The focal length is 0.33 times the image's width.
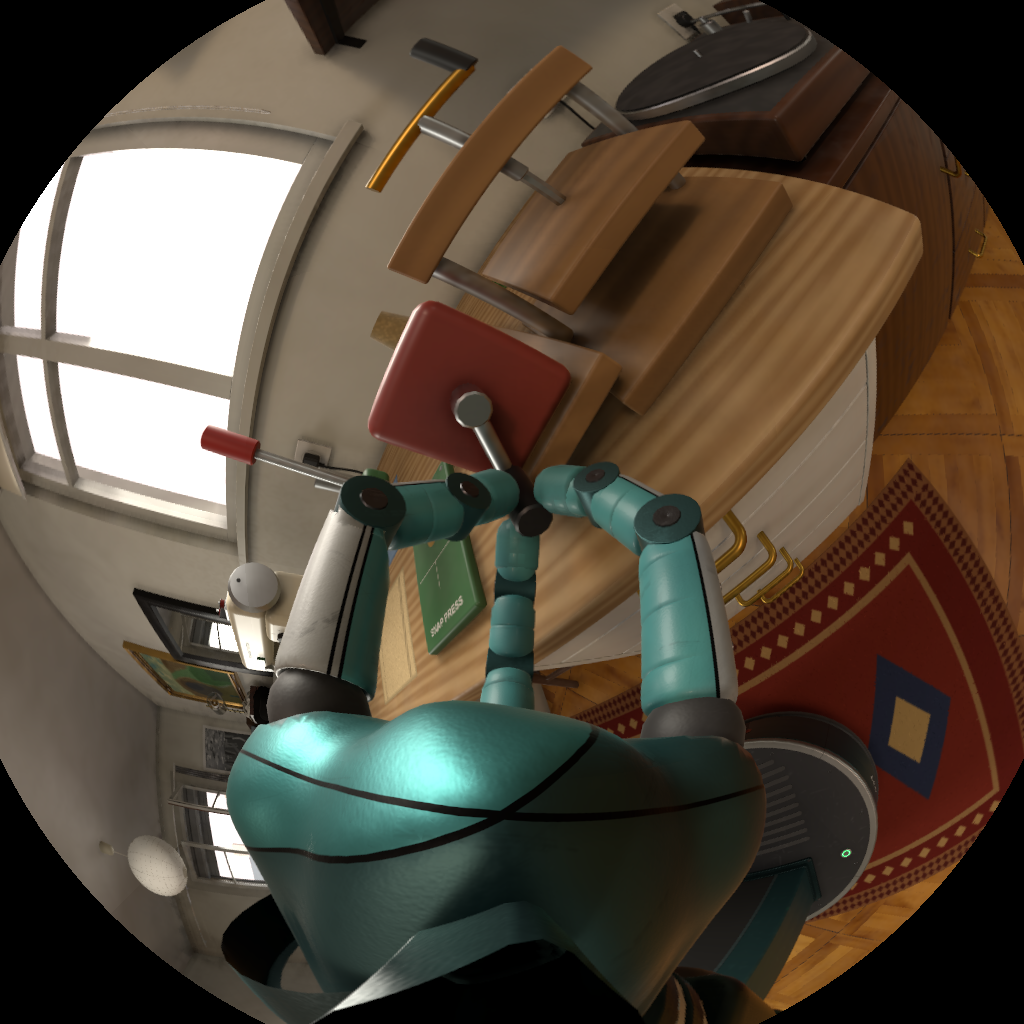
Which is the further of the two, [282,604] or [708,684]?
[282,604]

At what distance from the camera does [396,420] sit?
0.471 feet

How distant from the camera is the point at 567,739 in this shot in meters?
0.026

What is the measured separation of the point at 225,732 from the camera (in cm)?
216.5

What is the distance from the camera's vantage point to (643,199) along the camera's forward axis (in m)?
0.103

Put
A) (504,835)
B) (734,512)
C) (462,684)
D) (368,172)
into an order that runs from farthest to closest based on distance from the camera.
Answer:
(368,172) > (462,684) > (734,512) > (504,835)

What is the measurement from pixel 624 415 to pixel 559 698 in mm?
1206

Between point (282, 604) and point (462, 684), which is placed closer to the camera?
point (462, 684)

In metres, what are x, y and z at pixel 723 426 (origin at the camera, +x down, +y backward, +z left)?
(-0.040, -0.137, -0.100)

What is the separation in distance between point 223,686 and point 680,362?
279.9 cm

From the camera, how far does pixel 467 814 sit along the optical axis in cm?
1.8

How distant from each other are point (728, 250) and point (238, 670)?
2.302 meters

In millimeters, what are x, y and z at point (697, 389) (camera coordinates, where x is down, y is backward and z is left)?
(-63, -152, -96)

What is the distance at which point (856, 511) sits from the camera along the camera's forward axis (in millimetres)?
497

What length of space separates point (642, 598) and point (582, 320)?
0.673ft

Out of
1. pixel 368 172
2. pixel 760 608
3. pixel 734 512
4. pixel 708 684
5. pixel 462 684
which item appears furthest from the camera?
pixel 760 608

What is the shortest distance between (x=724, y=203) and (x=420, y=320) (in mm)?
194

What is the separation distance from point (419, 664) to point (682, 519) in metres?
0.364

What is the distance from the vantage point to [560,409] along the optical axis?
0.166m

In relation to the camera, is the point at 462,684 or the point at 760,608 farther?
the point at 760,608

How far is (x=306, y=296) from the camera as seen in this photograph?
0.446 meters

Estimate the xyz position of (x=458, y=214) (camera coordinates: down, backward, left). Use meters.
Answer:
(-0.154, -0.128, 0.028)

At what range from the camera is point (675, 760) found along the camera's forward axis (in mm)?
34
